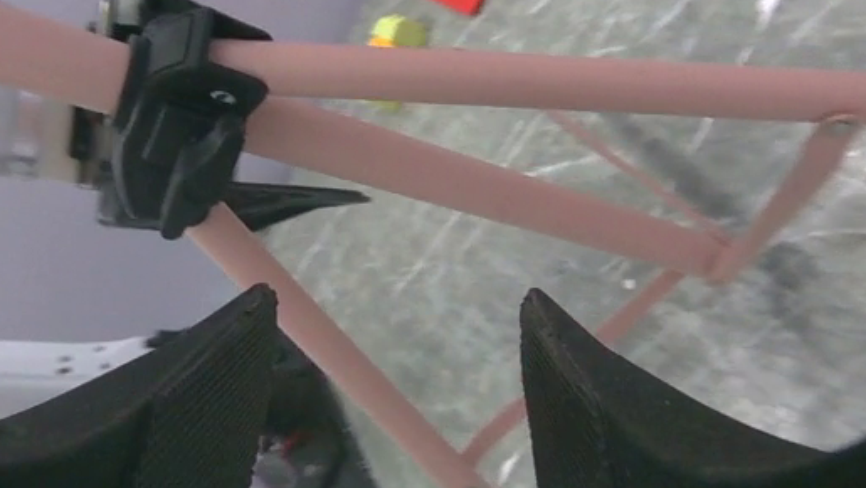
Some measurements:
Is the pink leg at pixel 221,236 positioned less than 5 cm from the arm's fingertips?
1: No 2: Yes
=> 1
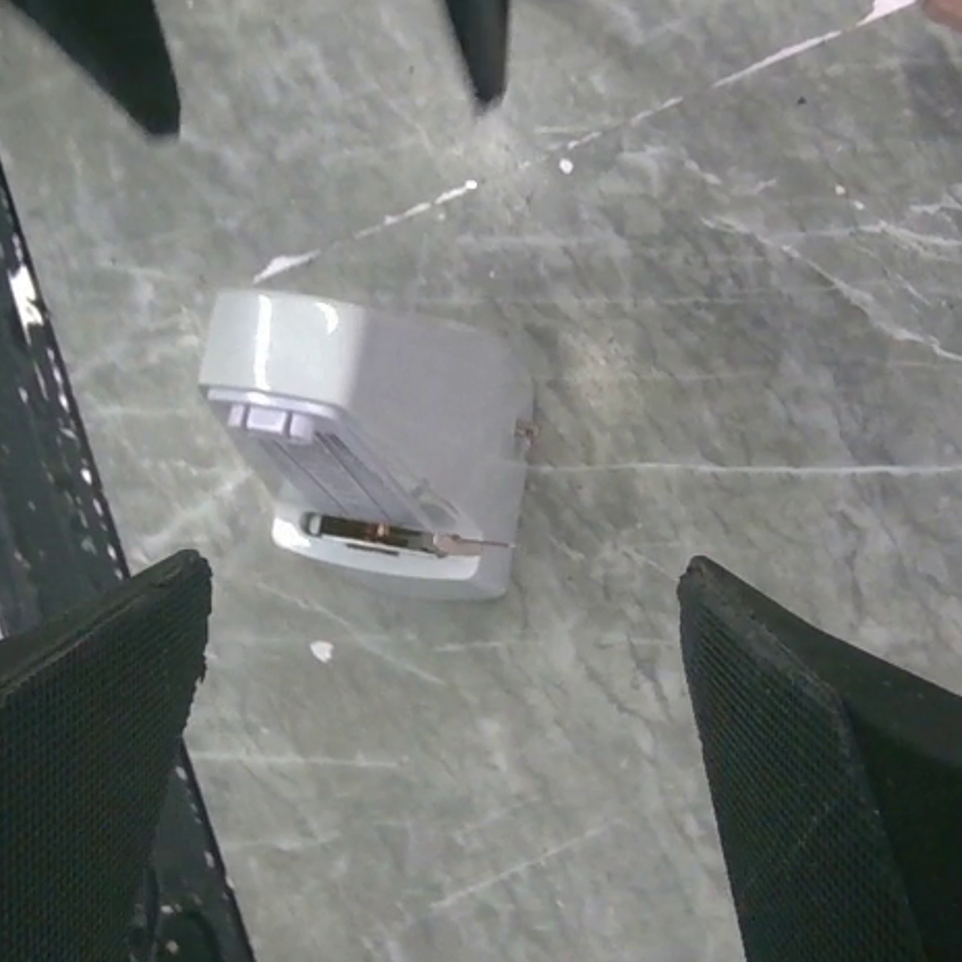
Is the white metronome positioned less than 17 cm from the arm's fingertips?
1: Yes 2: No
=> 1
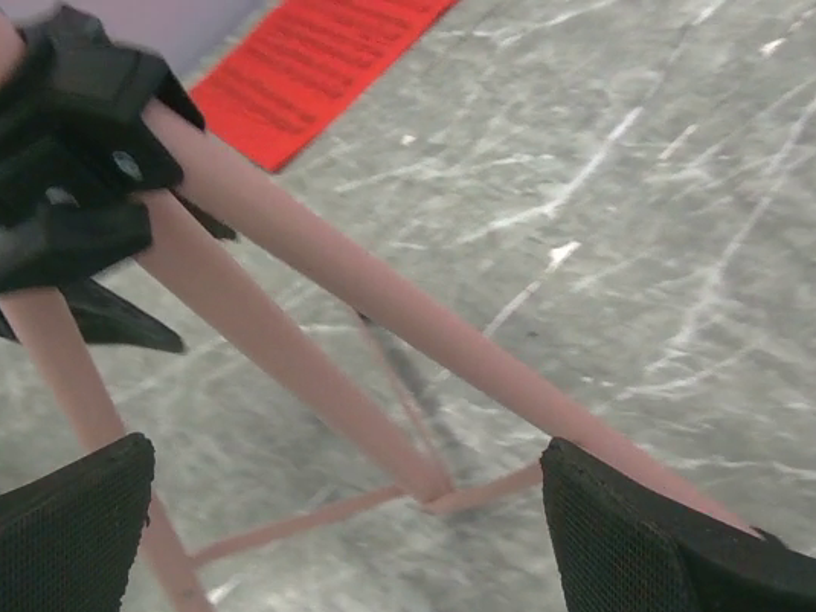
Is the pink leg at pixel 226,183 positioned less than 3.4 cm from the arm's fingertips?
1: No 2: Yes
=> 1
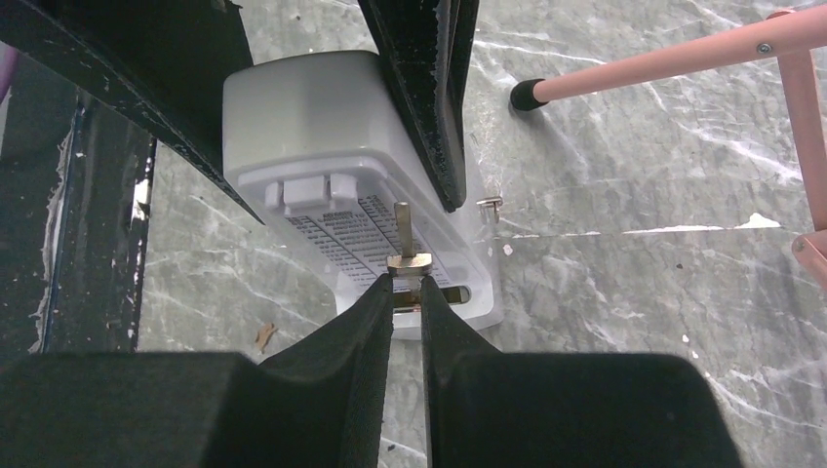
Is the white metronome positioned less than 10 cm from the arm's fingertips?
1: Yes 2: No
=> 1
